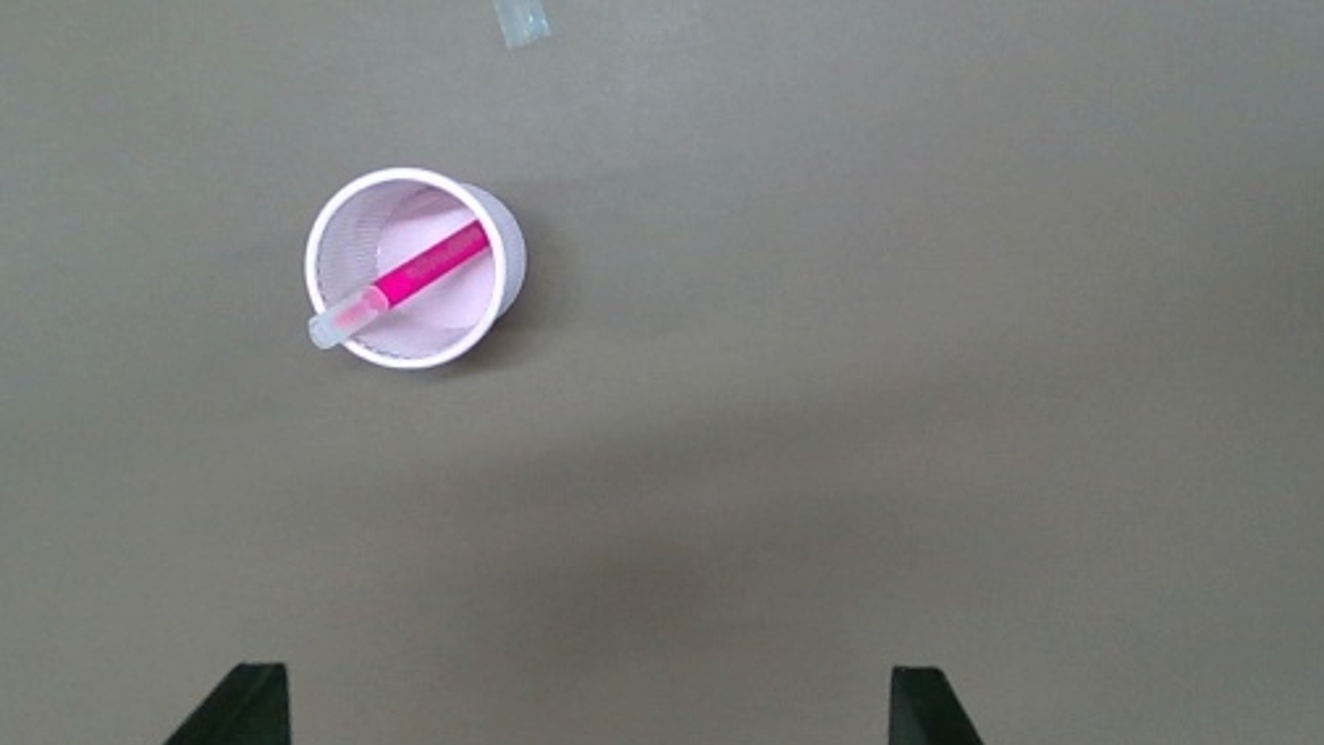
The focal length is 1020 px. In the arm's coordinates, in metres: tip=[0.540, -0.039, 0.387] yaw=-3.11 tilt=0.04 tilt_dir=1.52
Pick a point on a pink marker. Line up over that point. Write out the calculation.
Pink marker: pixel (339, 321)
Where the gripper would land: (642, 331)
Error right in the picture ≈ -0.132 m
Error up in the picture ≈ 0.022 m
Picture right, in the arm's axes = (cos(yaw), sin(yaw)) = (cos(-3.11), sin(-3.11)) = (-1.000, -0.032)
Picture up, in the arm's axes = (-sin(yaw), cos(yaw)) = (0.032, -1.000)
Move = error right * picture right + error up * picture up = -0.132 * (-1.000, -0.032) + 0.022 * (0.032, -1.000) = (0.133, -0.018) m
Goal = tip + move = (0.540, -0.039) + (0.133, -0.018) = (0.673, -0.057) m
Length of the move = sqrt(0.133^2 + (-0.018)^2) = 0.134 m
Lined up before the move (within 0.02 m)? 0.134 >= 0.02, so no
